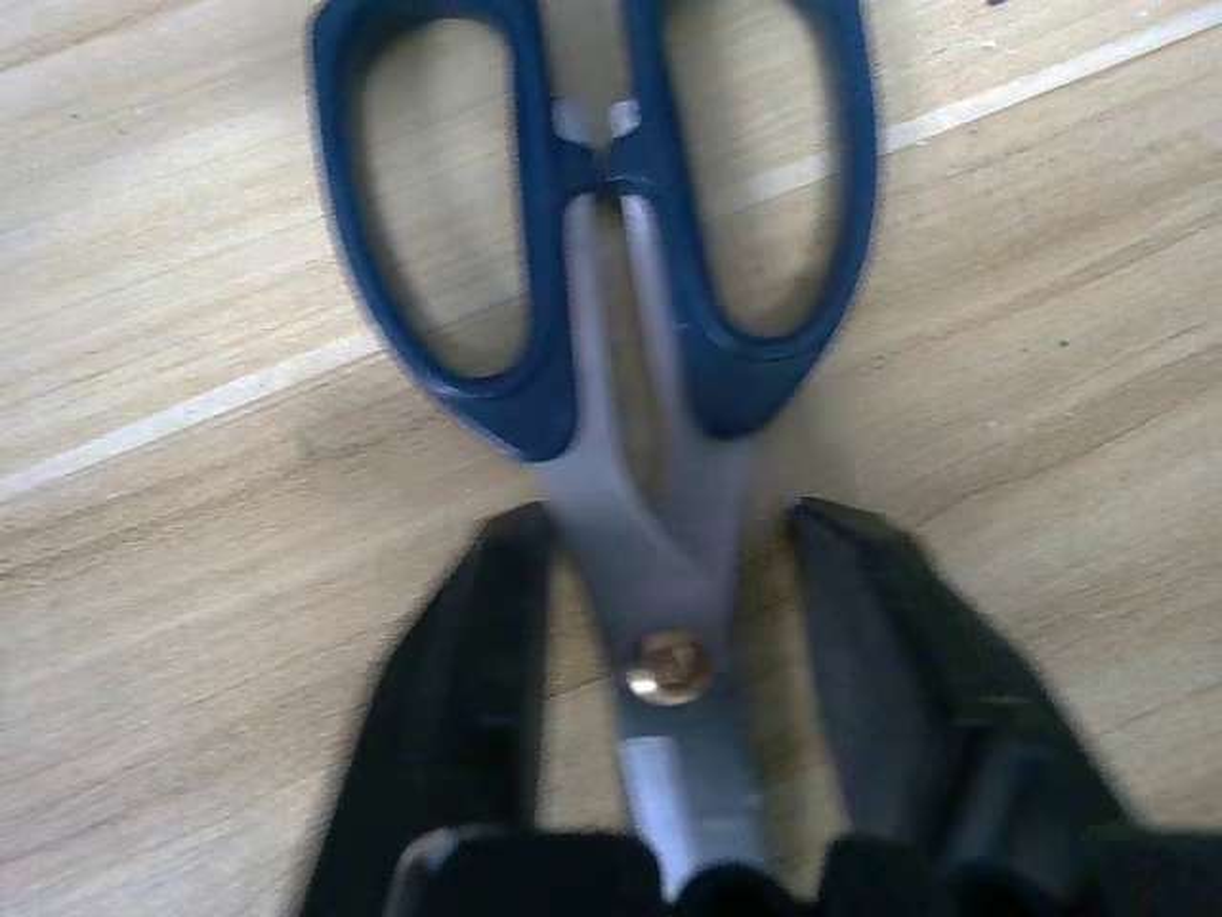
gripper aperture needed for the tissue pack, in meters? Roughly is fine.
Tissue pack not visible.
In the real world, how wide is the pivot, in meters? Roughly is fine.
0.01
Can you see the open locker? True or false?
False.
